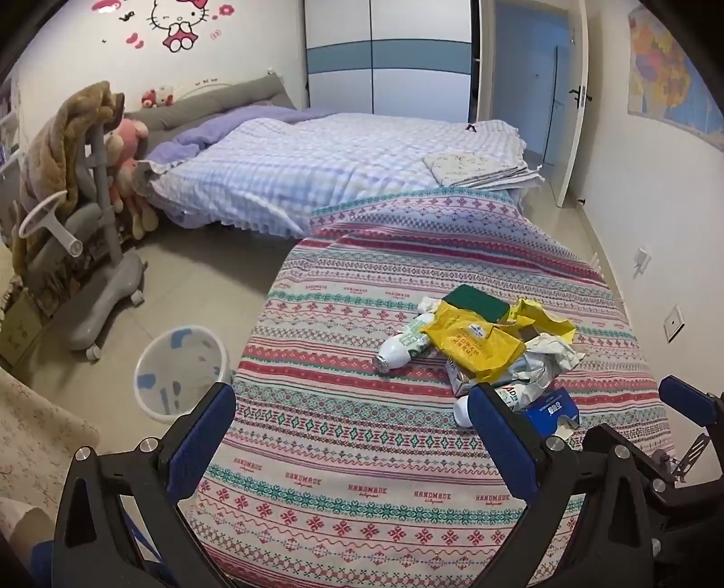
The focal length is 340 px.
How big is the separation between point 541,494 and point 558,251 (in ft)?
1.90

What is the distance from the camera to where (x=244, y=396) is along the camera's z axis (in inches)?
13.48

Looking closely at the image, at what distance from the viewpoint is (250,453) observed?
0.930ft

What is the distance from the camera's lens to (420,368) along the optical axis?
1.174 ft

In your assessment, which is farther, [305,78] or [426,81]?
[305,78]

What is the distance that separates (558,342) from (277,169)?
2.557 ft

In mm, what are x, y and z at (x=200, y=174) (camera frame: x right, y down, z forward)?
(-592, -504, 880)

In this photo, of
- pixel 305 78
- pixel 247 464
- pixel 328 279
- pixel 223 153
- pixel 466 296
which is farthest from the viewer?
pixel 305 78

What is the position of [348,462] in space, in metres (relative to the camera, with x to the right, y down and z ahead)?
(-0.008, 0.168, 0.274)

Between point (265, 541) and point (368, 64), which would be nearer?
point (265, 541)

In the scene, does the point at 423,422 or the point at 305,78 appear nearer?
the point at 423,422

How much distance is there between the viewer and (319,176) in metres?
0.66

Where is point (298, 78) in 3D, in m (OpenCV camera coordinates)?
(-0.583, -2.333, 2.167)

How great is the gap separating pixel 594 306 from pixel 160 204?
1683 millimetres

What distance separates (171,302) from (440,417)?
3.443 feet

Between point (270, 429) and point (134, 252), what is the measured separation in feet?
5.17

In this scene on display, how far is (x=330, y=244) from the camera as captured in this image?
22.71 inches

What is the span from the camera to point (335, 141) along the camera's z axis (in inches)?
35.31

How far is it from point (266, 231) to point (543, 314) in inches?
29.42

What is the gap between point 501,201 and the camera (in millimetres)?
440

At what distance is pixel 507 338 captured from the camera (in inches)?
11.92

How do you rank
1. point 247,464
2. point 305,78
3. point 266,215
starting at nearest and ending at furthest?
point 247,464, point 266,215, point 305,78

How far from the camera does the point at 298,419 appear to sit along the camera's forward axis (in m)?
0.31
